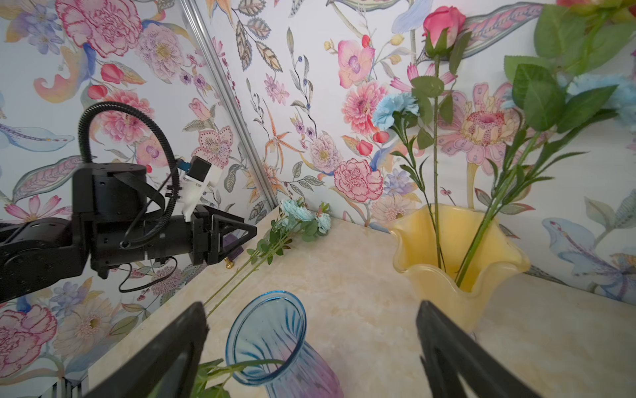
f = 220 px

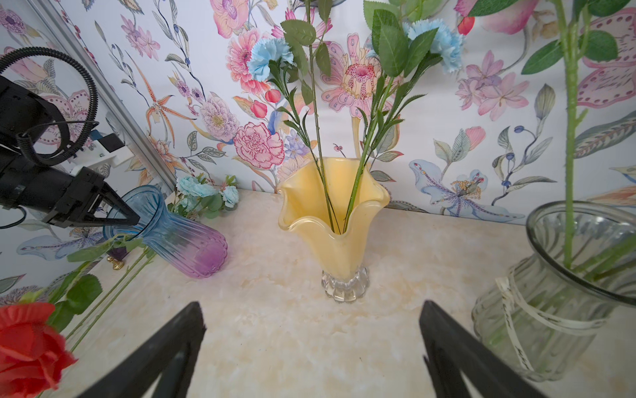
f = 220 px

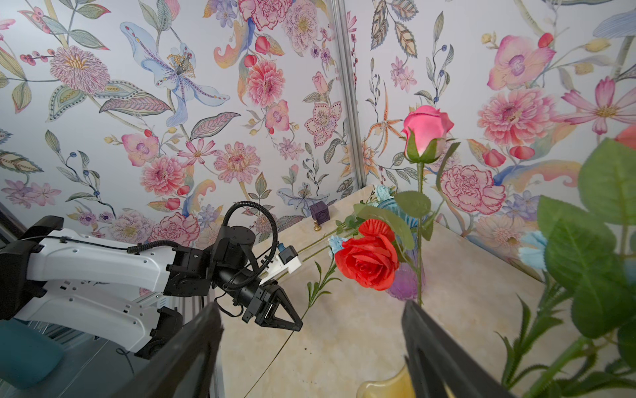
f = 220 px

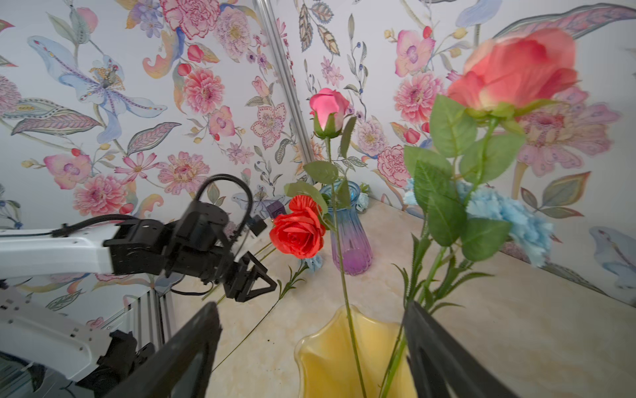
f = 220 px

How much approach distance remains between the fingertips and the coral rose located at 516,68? Roughly 12.6 centimetres
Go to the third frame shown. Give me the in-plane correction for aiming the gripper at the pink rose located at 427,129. 12.7 centimetres right / 3.5 centimetres up
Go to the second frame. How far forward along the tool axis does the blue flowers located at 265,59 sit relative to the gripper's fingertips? Roughly 29.0 centimetres
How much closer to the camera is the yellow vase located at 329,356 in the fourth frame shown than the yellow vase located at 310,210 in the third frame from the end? 7.7 centimetres
